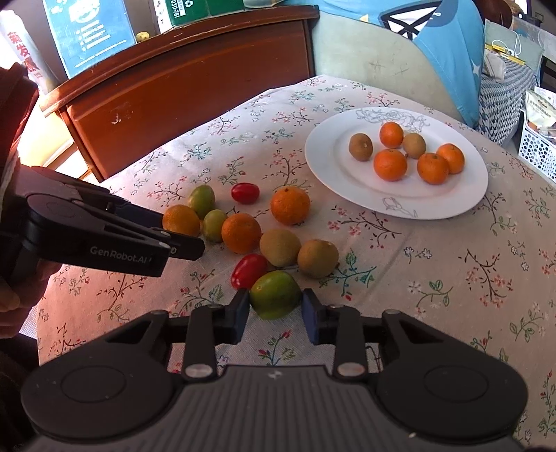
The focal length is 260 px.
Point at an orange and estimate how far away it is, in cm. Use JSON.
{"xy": [391, 163], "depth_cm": 21.1}
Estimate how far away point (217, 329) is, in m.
0.090
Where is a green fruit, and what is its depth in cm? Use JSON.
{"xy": [275, 295], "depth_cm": 13.3}
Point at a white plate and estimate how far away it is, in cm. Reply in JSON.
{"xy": [406, 198], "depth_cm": 20.4}
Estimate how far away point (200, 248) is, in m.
0.193
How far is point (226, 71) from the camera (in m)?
0.358
